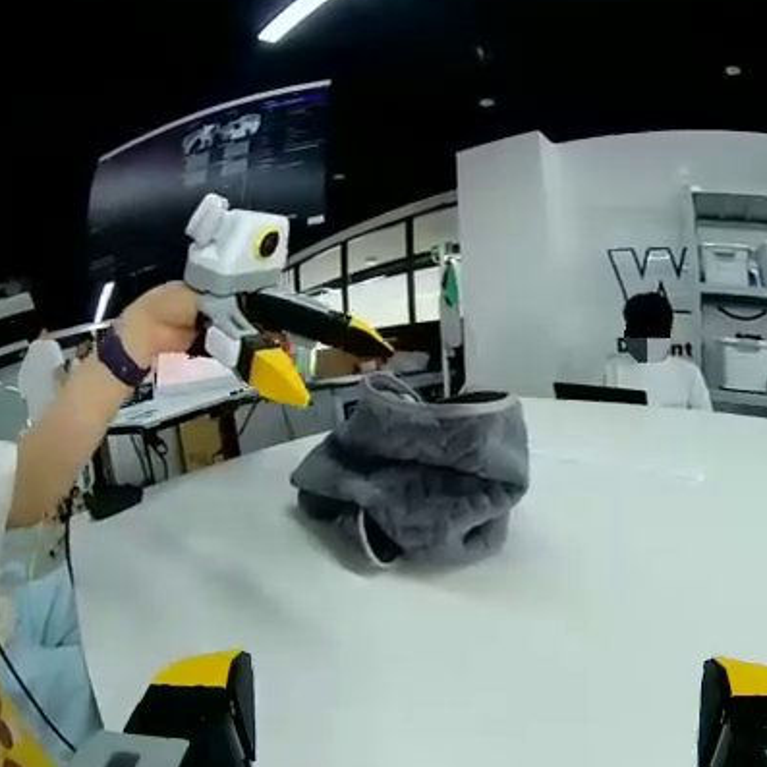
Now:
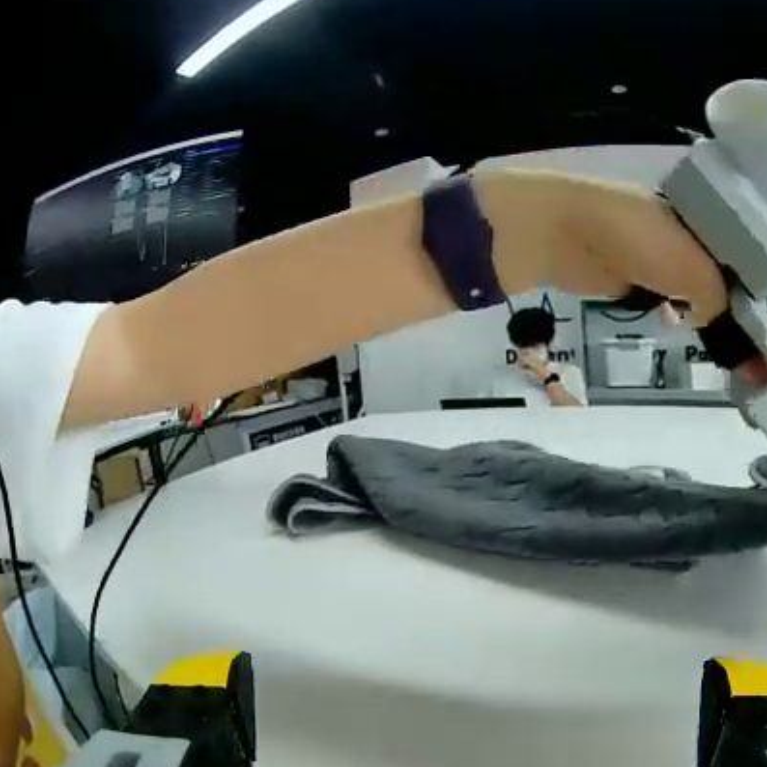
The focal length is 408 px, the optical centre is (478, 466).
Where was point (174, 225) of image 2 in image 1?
[254, 176]
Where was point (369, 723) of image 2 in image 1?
out of view
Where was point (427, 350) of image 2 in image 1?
[536, 330]
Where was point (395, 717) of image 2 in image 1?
out of view
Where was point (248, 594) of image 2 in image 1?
[290, 674]
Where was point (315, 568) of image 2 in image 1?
[391, 646]
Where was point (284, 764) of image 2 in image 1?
out of view
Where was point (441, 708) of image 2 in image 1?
out of view
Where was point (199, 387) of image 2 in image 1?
moved
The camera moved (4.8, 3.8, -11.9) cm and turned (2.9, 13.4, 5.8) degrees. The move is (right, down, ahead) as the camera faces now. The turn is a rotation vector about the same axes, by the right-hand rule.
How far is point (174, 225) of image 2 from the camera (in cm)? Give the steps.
In image 1: (254, 176)
Lens distortion: too large to triangulate
Depth by eye ≈ 57.2 cm
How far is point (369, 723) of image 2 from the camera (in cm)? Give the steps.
In image 1: out of view, so can't triangulate
Depth by eye ≈ 16.0 cm
